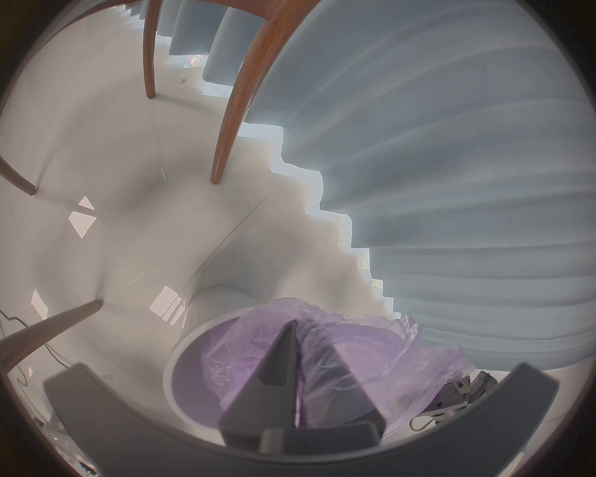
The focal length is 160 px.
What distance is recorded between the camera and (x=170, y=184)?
31.1 centimetres

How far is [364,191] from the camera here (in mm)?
400

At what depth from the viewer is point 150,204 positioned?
0.931ft

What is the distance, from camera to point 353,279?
0.674m

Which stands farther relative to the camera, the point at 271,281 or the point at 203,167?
the point at 271,281

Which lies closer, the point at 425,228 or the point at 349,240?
the point at 425,228

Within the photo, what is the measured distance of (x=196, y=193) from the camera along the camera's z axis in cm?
34.8

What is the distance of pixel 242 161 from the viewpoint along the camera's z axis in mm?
421

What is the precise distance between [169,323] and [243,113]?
44.8 centimetres

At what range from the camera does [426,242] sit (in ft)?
1.312

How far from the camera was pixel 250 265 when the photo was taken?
0.425m

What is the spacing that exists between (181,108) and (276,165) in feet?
1.103

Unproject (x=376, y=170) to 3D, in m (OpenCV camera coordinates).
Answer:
(0.204, -0.179, 0.374)

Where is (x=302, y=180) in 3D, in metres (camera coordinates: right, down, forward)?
(0.016, -0.203, 0.541)

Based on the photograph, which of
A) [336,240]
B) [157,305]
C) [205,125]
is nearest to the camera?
[157,305]

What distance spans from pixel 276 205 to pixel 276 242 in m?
0.111

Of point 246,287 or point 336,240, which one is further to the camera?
point 336,240

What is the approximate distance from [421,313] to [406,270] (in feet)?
1.419

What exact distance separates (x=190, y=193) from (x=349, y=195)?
42.3 cm

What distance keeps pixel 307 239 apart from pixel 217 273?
0.984 ft

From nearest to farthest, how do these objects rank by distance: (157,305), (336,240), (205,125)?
1. (157,305)
2. (205,125)
3. (336,240)

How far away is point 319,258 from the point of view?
569mm

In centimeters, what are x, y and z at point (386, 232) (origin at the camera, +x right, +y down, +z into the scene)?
(30.4, -2.2, 51.1)
